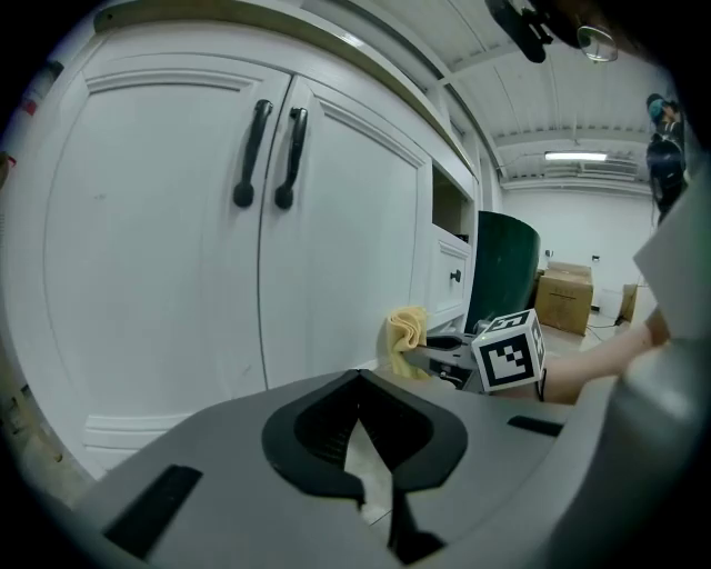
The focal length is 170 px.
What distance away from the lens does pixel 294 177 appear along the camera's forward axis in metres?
0.13

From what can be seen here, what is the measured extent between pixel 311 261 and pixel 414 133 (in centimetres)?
31.4

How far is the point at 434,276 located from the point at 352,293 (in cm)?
21.2

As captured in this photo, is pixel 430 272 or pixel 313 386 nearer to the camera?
pixel 313 386

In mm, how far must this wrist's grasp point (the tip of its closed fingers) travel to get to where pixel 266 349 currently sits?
111

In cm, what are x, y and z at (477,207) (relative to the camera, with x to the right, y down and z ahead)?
(42.8, -27.6, 48.1)

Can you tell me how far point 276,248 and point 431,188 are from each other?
311 millimetres

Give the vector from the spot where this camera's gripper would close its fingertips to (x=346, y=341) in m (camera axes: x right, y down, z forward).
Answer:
(-0.020, 0.023, 0.112)

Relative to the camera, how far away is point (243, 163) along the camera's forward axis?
113mm

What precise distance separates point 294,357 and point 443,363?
7.60 inches

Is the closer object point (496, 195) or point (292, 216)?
point (292, 216)

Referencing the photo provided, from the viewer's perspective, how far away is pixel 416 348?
0.25 m

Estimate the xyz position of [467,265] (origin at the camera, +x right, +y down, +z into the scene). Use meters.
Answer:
(0.347, -0.064, 0.461)

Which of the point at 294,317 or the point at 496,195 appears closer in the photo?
the point at 294,317

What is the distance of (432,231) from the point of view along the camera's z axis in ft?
1.01

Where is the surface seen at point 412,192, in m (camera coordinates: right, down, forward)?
(0.101, -0.162, 0.262)

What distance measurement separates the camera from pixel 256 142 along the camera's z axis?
0.342 ft

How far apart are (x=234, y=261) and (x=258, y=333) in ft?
0.24

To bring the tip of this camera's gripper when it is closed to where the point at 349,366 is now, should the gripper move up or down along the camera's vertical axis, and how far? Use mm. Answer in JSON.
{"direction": "down", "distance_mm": 65}

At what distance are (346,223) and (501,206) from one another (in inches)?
184.15

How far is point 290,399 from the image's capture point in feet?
0.22

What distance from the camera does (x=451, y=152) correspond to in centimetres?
33.5

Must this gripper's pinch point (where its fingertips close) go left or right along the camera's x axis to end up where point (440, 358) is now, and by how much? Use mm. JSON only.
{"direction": "right", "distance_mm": 110}

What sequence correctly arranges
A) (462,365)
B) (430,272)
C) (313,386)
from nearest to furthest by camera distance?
(313,386), (462,365), (430,272)

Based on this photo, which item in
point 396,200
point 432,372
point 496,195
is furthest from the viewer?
point 496,195

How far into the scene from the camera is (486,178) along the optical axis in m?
2.30

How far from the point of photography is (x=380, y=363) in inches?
10.89
